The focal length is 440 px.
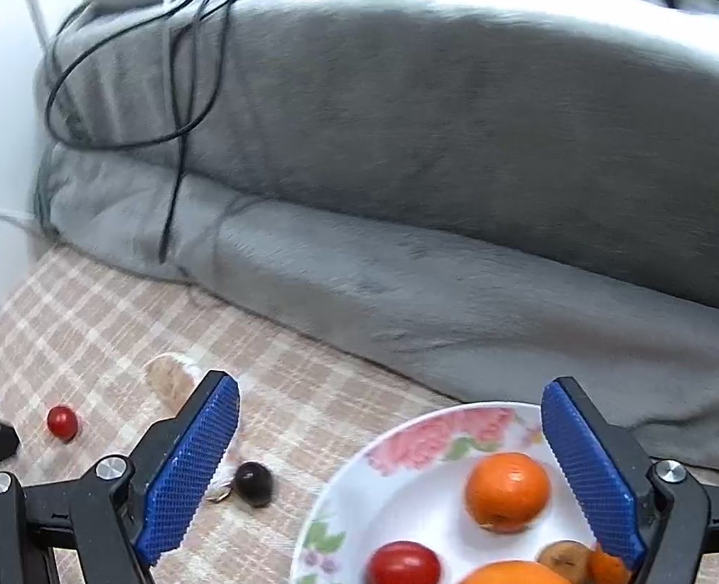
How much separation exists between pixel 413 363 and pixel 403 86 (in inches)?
5.89

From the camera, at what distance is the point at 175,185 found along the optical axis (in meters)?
0.32

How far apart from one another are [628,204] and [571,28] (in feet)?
0.28

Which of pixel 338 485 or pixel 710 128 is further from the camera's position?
pixel 338 485

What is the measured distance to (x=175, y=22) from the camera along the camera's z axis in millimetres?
228

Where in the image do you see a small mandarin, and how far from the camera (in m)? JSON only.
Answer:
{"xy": [508, 491], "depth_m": 0.171}

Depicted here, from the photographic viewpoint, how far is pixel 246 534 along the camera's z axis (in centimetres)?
21.2

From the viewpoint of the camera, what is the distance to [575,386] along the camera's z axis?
0.10m

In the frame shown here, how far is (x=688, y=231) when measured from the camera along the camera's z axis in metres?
0.16

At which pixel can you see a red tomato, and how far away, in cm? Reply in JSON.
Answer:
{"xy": [403, 571], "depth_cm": 16.4}

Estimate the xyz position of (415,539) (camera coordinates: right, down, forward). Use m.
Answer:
(0.027, 0.126, 0.196)

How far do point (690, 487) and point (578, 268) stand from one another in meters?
0.17

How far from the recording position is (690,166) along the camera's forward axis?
0.14 metres

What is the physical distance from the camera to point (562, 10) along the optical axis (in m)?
0.14

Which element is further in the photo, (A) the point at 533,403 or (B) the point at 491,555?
(A) the point at 533,403

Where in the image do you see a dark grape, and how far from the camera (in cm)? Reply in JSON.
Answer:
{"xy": [252, 482], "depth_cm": 21.4}

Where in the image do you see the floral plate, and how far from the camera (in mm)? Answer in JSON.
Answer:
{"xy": [426, 443], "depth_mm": 209}

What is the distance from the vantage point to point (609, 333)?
0.20 metres

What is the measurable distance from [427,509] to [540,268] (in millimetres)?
137

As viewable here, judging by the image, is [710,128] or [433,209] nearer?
[710,128]

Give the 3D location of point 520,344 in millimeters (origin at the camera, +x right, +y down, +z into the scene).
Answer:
(86, 29, 224)
